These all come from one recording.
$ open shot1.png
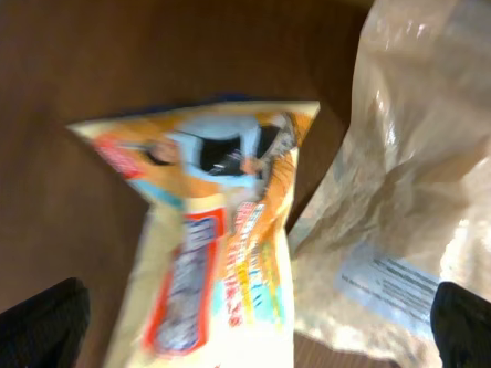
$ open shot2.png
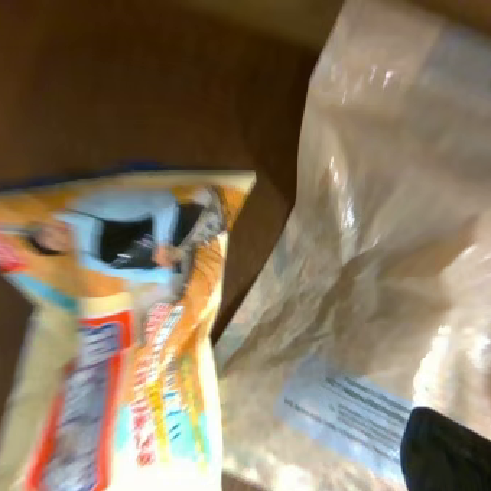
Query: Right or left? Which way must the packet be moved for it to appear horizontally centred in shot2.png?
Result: Left
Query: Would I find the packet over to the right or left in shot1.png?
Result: Right
